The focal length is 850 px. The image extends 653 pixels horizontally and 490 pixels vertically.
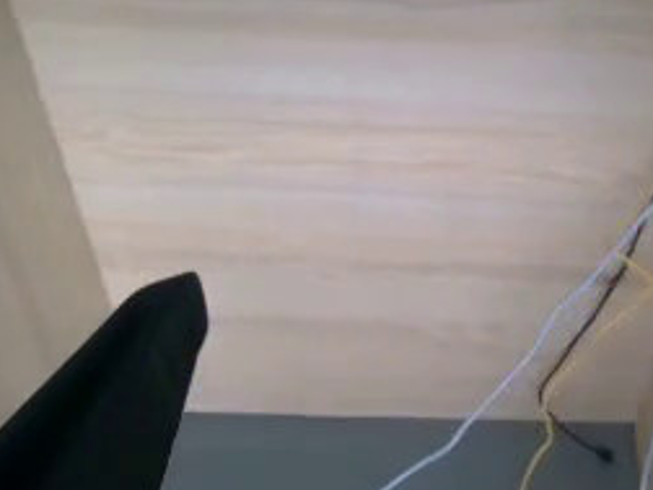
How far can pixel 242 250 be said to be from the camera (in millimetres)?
1082

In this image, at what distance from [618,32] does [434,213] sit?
290mm

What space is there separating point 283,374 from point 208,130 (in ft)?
1.30

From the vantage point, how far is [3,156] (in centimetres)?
89.5

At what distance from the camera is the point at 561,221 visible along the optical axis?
0.99 metres

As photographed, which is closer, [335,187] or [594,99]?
[594,99]

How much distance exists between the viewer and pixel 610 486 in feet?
3.79

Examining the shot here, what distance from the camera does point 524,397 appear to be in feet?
3.95

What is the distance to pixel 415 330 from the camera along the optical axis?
114.1 cm

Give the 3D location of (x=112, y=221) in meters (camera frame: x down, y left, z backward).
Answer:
(-0.022, 0.238, -1.075)

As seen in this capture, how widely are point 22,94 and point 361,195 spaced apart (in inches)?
13.76

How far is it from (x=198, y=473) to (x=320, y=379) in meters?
0.21

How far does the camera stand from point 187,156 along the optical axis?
1.00 metres

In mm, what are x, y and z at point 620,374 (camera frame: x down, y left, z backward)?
(177, -402, -1147)

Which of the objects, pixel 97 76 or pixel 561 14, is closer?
pixel 561 14

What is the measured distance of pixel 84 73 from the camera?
37.28 inches

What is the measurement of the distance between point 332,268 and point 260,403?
0.979 ft

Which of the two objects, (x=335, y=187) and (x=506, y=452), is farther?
(x=506, y=452)

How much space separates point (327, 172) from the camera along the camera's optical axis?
99.1 cm

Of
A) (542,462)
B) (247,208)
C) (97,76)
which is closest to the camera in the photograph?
(97,76)

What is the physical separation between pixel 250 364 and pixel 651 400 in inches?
21.78

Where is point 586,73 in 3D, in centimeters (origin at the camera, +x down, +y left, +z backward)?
(-17.0, -26.1, -86.8)

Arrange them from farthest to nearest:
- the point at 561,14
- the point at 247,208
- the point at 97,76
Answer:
1. the point at 247,208
2. the point at 97,76
3. the point at 561,14
